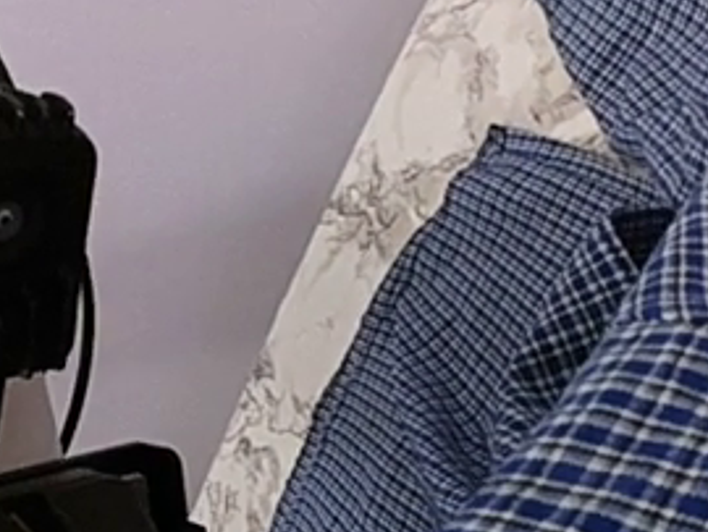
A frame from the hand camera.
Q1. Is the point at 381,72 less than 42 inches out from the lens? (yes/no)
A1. Yes

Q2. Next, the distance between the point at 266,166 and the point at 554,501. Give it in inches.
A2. 23.3

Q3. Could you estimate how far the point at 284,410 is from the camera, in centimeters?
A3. 54.2

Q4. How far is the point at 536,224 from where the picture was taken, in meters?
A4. 0.380

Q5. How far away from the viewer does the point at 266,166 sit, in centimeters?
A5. 67.9

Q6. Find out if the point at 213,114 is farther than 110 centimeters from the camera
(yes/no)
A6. No

